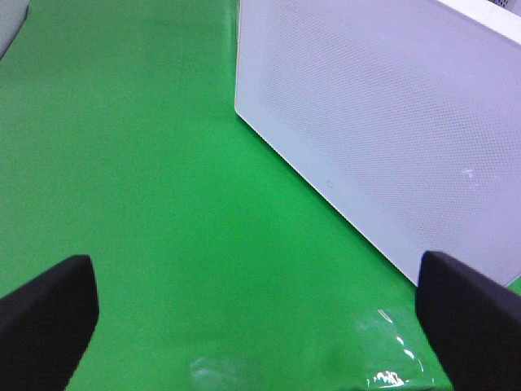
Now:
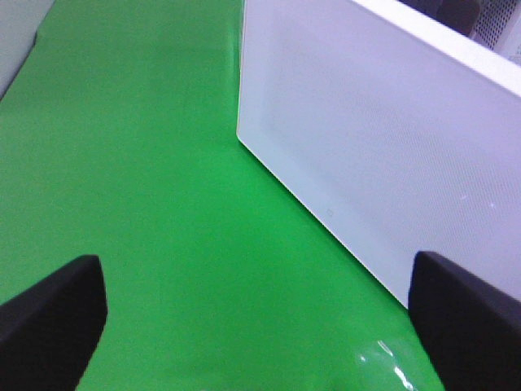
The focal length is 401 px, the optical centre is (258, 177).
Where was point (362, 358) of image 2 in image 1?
[362, 326]
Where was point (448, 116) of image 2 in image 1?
[450, 76]
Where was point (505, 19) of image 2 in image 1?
out of view
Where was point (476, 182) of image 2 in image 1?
[479, 144]
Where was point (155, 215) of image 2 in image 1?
[152, 189]
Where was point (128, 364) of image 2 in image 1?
[127, 334]
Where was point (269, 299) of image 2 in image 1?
[269, 270]
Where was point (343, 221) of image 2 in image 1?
[343, 192]
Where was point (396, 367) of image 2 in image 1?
[396, 335]
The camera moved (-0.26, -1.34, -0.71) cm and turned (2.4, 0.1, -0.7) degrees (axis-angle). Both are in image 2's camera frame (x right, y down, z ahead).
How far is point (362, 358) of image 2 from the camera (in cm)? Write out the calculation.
Match in image 1: (362, 326)
Lens distortion: small
Corrected for the turn = (362, 326) rotated by (-2.4, -0.1, 0.7) degrees = (361, 347)
Shift in y = 347 − 358 = -11 px
Pixels from centre = 347 − 177 = 170 px
Depth = (focal length × move down − pixels from centre × move ahead) ÷ shift = (401 × (-1.34) − 170 × (-0.71)) ÷ (-11) = (-537.34 − (-120.7)) ÷ (-11) = -416.64 ÷ (-11) = 37.9 cm
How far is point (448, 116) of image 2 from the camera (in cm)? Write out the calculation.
Match in image 1: (450, 76)
Lens distortion: small
Corrected for the turn = (450, 76) rotated by (-2.4, -0.1, 0.7) degrees = (448, 96)
Shift in y = 96 − 116 = -20 px
Pixels from centre = 96 − 177 = -81 px
Depth = (focal length × move down − pixels from centre × move ahead) ÷ shift = (401 × (-1.34) − (-81) × (-0.71)) ÷ (-20) = (-537.34 − 57.51) ÷ (-20) = -594.85 ÷ (-20) = 29.7 cm
